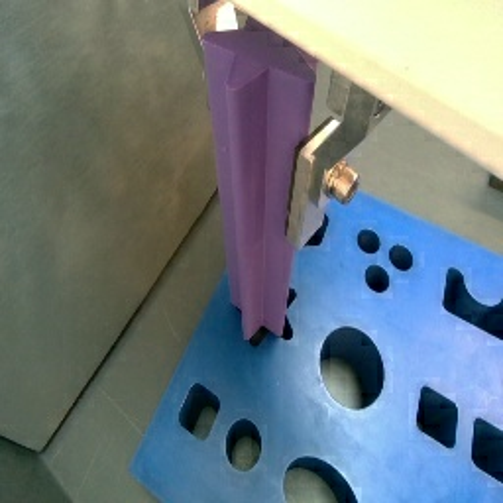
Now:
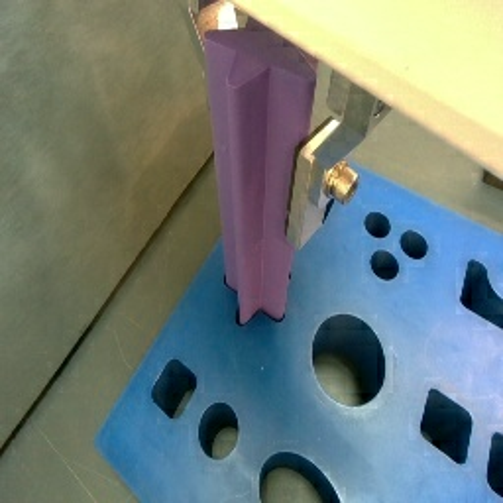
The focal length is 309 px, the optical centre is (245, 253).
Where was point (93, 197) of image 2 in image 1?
[145, 187]
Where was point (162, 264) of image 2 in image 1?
[203, 249]
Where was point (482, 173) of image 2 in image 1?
[486, 178]
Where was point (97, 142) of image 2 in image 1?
[149, 137]
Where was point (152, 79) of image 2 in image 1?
[195, 80]
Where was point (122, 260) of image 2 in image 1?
[169, 245]
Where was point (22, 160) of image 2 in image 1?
[88, 152]
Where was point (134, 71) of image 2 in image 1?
[180, 73]
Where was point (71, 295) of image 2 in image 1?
[127, 275]
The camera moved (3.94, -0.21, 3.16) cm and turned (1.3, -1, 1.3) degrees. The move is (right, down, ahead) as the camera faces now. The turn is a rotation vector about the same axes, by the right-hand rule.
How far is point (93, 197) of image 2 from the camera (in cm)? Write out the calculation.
In image 1: (145, 187)
Lens distortion: small, but non-square pixels can throw off triangulation
Depth by eye ≈ 25.8 cm
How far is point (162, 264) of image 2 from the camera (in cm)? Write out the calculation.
In image 1: (203, 249)
Lens distortion: small
Corrected for the turn = (203, 249) rotated by (-1.3, 1, -1.3) degrees = (208, 257)
Parallax in x = 208 - 162 = 46 px
Pixels from centre = 208 - 245 = -37 px
Depth = (focal length · move right - pixels from centre · move ahead) / parallax = (309 · 3.94 - (-37) · 3.16) / 46 = (1217.46 - (-116.92)) / 46 = 1334.38 / 46 = 29.0 cm
